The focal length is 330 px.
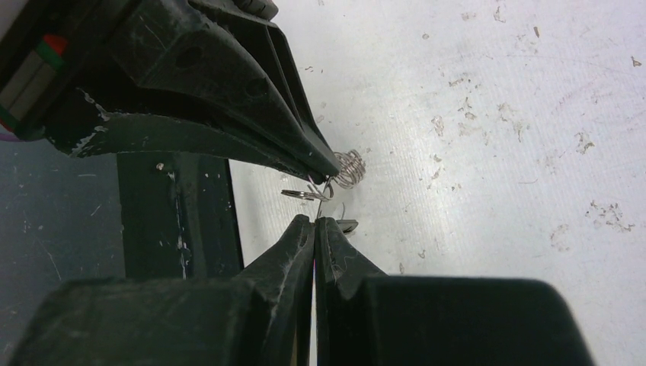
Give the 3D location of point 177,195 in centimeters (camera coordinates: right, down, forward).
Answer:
(-16.1, 1.5, 37.0)

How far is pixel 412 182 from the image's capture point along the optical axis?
0.330 meters

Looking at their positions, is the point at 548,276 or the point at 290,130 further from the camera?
the point at 548,276

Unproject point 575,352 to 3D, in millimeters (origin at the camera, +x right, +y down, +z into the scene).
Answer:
(23, 16, 30)

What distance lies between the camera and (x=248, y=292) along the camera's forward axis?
4.0cm

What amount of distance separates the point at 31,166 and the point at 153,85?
459 millimetres

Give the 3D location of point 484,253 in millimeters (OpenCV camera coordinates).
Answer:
(153, 66, 308)

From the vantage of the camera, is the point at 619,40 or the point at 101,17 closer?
the point at 101,17

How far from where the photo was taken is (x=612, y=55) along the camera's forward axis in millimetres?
318

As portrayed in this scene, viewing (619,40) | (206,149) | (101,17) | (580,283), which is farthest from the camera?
(619,40)

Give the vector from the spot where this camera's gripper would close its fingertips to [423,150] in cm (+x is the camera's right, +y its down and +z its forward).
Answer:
(10.6, -5.0, 18.4)

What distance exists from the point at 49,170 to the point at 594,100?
610 mm

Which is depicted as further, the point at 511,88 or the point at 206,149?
the point at 511,88

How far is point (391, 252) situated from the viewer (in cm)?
32.2

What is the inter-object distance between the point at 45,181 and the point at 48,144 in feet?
0.157

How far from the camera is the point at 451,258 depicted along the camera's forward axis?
0.311 meters

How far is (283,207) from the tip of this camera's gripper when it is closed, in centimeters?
20.2

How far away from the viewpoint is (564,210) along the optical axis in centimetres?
30.2

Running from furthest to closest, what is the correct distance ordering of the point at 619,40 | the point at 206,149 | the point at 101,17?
the point at 619,40 → the point at 206,149 → the point at 101,17

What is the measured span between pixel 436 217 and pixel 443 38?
0.625 feet

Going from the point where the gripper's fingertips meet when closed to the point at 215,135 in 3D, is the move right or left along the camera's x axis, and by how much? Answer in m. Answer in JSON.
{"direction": "left", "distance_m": 0.036}

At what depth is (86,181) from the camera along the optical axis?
39.3cm

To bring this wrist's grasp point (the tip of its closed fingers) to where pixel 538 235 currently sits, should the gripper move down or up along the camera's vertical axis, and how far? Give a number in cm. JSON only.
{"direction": "down", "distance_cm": 3.1}

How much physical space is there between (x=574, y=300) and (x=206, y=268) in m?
0.351

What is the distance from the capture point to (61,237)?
38.7 centimetres

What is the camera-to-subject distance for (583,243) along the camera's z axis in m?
0.295

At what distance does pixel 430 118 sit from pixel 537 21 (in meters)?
0.149
